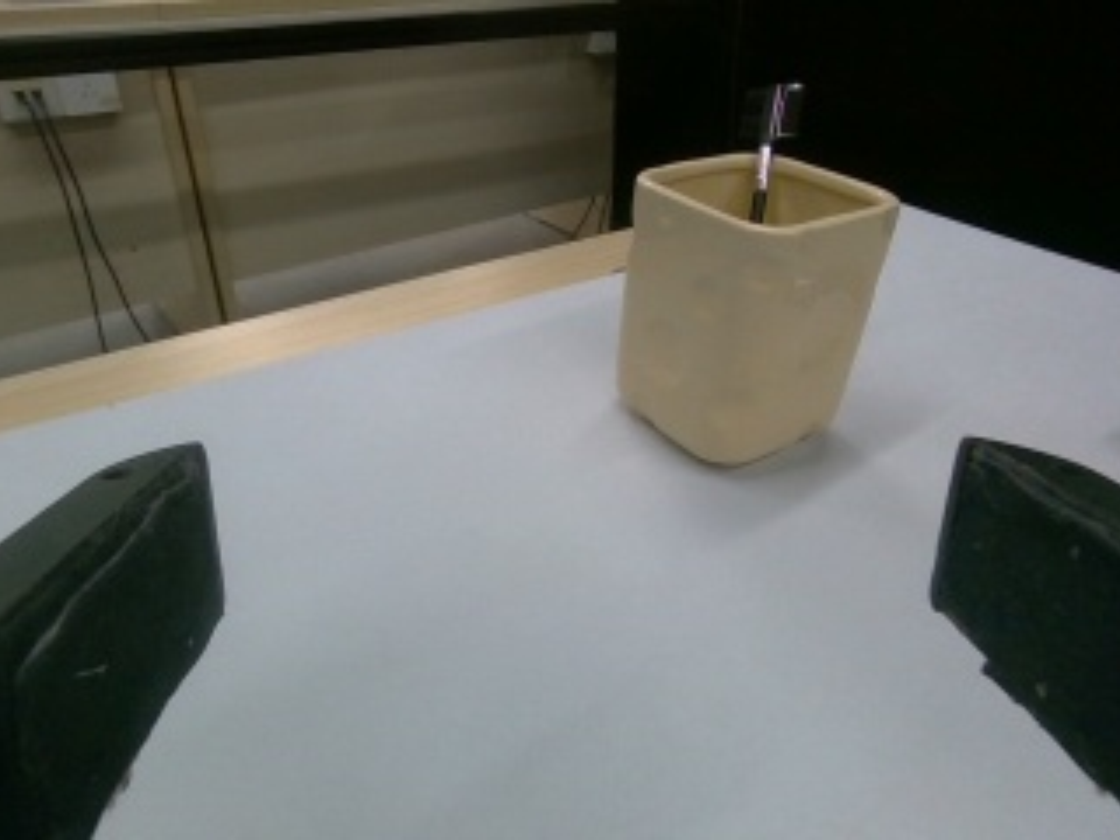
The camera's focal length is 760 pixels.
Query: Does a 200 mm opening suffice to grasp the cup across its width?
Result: yes
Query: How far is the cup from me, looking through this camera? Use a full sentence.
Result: The camera is separated from the cup by 273 mm.
